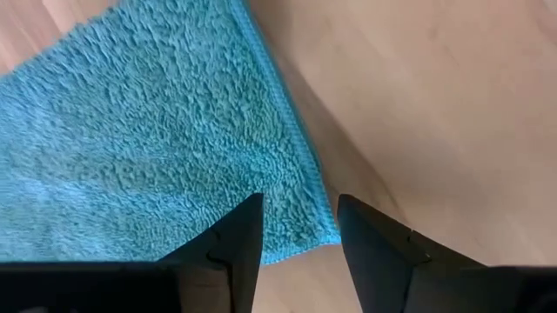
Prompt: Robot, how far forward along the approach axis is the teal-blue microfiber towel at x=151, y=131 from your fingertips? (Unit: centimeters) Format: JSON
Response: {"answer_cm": 4.0}

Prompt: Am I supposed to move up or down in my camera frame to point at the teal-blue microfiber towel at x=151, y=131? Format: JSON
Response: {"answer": "up"}

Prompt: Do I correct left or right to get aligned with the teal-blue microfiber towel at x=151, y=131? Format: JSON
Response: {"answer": "left"}

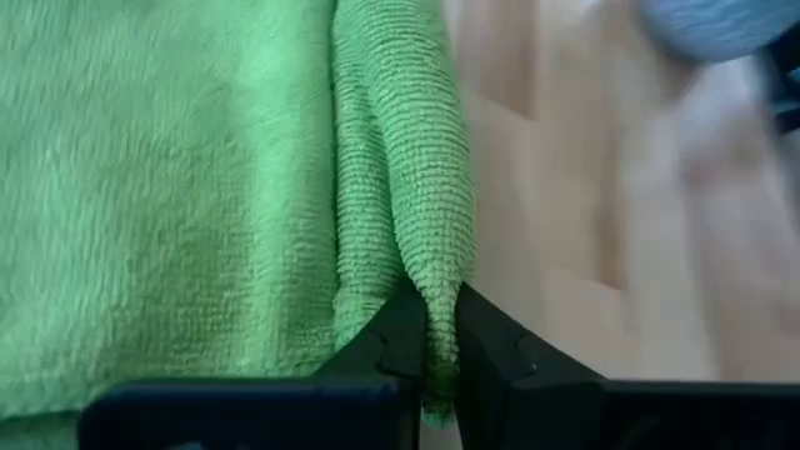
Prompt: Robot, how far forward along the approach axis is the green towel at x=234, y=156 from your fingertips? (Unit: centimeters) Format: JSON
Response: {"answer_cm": 1.3}

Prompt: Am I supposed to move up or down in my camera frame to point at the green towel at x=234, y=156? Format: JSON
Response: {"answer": "up"}

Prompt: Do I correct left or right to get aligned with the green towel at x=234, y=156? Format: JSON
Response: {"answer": "left"}

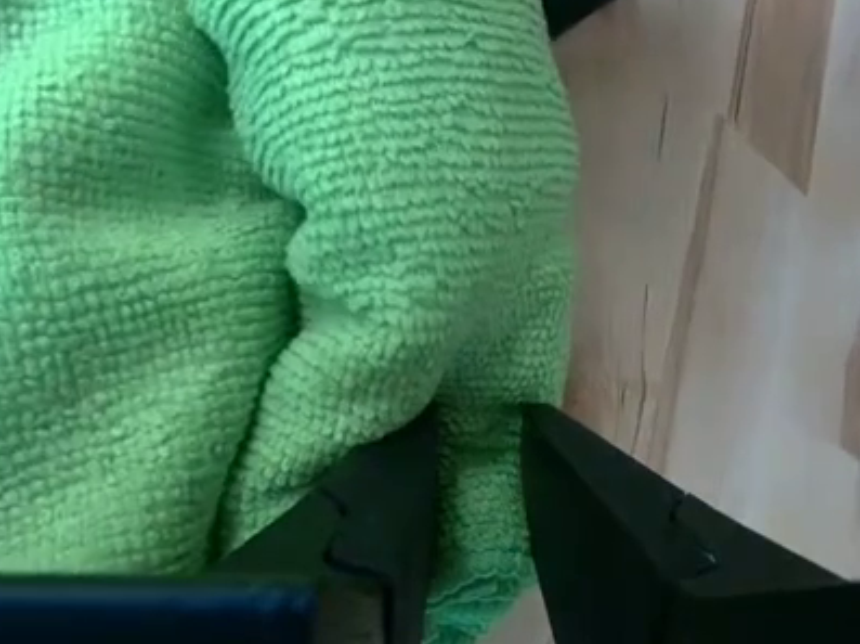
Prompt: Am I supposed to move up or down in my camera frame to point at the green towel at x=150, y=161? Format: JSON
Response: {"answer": "up"}

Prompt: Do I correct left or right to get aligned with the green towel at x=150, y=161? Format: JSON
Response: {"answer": "left"}

